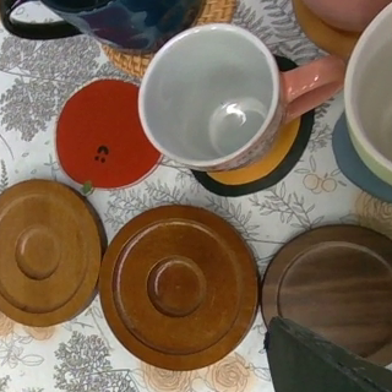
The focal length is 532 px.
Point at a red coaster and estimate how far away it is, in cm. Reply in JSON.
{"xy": [103, 135], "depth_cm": 37.6}
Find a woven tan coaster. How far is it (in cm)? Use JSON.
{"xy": [207, 0], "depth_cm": 33.7}
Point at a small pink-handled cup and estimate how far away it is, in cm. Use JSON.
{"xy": [213, 96], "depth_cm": 31.9}
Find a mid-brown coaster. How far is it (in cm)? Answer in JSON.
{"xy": [38, 251], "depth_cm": 40.0}
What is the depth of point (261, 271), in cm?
33.5
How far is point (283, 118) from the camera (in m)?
0.273
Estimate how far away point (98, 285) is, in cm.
37.3
